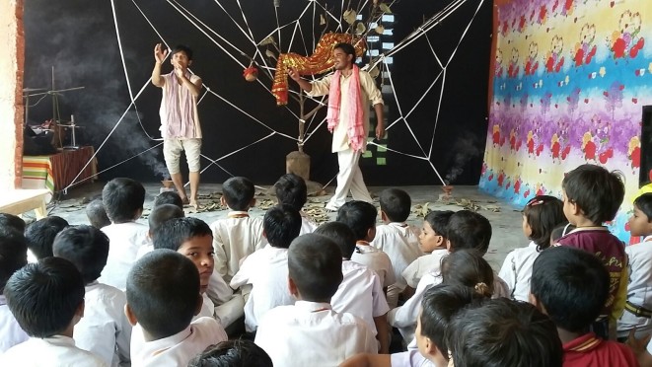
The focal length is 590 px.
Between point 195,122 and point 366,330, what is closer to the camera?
point 366,330

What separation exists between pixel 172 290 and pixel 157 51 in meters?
3.46

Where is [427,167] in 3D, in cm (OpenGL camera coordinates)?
(110, 18, -644)

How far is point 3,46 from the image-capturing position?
4.23m

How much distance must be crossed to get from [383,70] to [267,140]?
1.41 m

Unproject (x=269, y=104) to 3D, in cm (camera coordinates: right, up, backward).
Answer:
(-59, 83, -620)

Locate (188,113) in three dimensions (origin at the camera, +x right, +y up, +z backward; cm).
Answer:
(-110, 56, -476)

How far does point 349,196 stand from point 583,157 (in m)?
2.08

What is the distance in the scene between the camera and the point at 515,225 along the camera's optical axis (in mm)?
4406

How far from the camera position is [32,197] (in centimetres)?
356

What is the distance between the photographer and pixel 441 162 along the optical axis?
642cm

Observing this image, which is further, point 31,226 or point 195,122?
point 195,122

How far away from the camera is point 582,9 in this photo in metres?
4.23

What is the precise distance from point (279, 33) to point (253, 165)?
1.39 m

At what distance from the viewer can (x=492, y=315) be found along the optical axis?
0.88 meters

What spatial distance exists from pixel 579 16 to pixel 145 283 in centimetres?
399

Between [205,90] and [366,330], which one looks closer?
[366,330]

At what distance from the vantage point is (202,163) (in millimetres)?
6227

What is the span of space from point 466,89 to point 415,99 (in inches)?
21.9

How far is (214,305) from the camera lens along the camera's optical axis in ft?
6.95

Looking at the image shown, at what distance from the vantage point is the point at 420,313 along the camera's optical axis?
1.25 m

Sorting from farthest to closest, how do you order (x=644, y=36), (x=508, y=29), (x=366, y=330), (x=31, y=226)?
(x=508, y=29) → (x=644, y=36) → (x=31, y=226) → (x=366, y=330)

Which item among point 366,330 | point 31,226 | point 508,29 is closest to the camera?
point 366,330
